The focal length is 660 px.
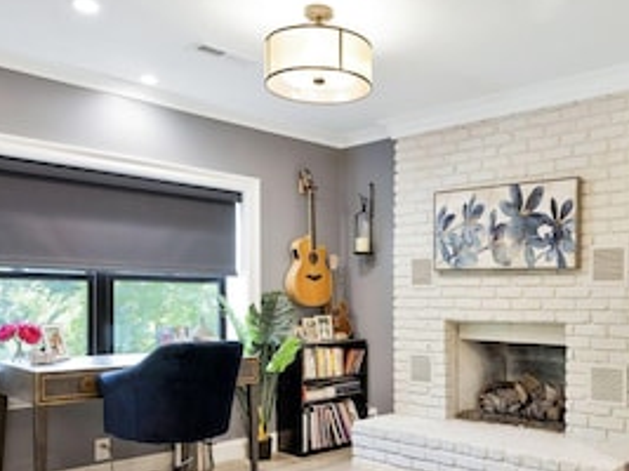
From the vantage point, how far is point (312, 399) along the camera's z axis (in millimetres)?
4611

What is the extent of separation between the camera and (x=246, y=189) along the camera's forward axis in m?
4.76

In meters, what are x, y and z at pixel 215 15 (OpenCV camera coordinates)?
(-0.40, -0.96, 3.17)

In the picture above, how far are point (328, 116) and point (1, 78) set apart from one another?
6.30 feet

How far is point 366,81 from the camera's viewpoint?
276 cm

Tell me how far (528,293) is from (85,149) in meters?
2.72

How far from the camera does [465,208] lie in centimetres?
428

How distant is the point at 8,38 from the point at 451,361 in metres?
3.06

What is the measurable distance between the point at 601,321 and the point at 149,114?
301 cm

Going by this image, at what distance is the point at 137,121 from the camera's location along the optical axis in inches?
171

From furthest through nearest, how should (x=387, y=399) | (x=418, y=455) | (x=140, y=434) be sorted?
(x=387, y=399)
(x=418, y=455)
(x=140, y=434)

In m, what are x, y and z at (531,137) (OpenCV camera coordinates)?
(1.36, -0.60, 3.96)

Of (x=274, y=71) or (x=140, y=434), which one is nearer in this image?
(x=274, y=71)

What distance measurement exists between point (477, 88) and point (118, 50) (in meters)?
1.98

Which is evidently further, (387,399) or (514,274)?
(387,399)

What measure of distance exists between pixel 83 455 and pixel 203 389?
1.21m

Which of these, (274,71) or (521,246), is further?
(521,246)

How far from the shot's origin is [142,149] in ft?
14.2

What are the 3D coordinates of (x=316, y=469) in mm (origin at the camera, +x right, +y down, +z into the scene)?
(35, 1511, 4158)

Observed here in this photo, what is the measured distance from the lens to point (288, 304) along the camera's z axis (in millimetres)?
4770

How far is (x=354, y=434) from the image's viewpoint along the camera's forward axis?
4.25 meters

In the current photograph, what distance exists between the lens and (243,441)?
4558 mm

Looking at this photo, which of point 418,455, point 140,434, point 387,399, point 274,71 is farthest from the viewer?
point 387,399
